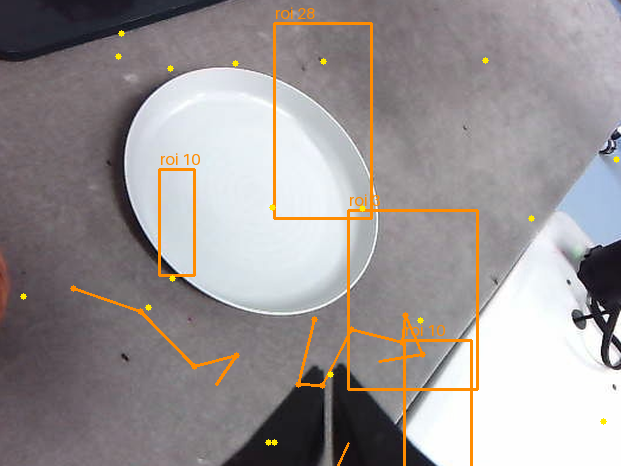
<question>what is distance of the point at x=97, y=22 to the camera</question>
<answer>about 0.375m</answer>
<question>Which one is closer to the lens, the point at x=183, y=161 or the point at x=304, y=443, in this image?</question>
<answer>the point at x=304, y=443</answer>
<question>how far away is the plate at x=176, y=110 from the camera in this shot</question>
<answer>about 0.377m</answer>
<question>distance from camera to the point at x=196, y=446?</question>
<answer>about 0.305m</answer>
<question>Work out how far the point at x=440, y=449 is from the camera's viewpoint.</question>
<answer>about 0.380m</answer>
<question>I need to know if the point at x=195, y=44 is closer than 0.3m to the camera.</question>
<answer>no</answer>
